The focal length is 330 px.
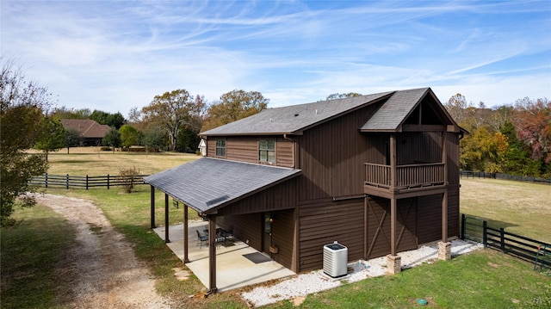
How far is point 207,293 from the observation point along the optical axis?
9.52 metres

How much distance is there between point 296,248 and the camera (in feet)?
36.4

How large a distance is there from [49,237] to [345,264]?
44.8 feet

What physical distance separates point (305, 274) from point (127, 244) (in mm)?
8255

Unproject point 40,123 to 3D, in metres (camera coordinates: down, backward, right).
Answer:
(-1.09, -11.53, -8.22)

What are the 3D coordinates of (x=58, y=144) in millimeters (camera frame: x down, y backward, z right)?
(-1258, -40062, -26476)

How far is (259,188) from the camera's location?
10328 millimetres

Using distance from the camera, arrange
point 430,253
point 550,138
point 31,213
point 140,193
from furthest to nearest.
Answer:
point 550,138
point 140,193
point 31,213
point 430,253

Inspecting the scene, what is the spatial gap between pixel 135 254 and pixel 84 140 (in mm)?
61683

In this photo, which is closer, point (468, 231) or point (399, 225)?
point (399, 225)

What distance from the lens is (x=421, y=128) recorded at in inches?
472

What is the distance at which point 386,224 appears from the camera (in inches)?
518

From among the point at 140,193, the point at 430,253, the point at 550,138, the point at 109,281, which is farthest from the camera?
the point at 550,138

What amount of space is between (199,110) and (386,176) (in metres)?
63.3

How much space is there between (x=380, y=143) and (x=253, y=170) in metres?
5.19

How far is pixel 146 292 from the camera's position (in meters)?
9.73

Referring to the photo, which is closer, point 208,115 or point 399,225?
point 399,225

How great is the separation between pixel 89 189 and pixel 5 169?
1968 centimetres

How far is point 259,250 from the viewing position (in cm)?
1341

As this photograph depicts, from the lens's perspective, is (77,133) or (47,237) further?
(77,133)

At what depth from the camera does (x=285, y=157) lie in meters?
12.0

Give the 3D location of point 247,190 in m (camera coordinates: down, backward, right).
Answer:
(1.13, -10.30, -0.88)

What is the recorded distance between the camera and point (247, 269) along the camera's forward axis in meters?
11.5
